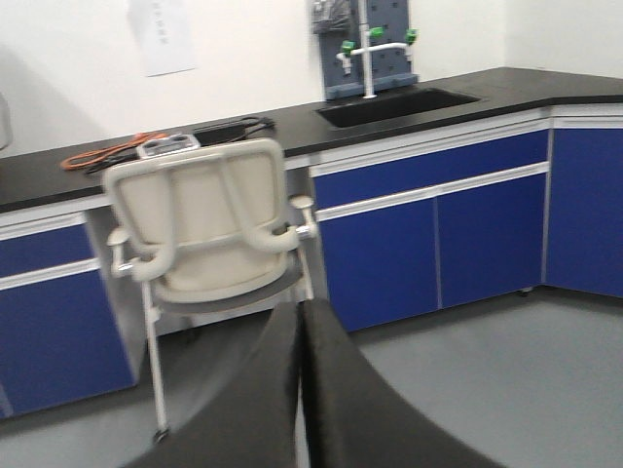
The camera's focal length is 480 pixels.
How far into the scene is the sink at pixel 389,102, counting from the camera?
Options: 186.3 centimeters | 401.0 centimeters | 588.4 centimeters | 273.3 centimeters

186.3 centimeters

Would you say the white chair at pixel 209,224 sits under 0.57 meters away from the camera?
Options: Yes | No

No

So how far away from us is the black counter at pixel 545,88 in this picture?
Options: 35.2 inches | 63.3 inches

63.3 inches

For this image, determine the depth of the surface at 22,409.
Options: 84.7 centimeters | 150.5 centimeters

150.5 centimeters

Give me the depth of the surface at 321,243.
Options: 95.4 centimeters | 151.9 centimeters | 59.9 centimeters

151.9 centimeters

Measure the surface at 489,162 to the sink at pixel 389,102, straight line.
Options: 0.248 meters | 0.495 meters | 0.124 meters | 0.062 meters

0.495 meters

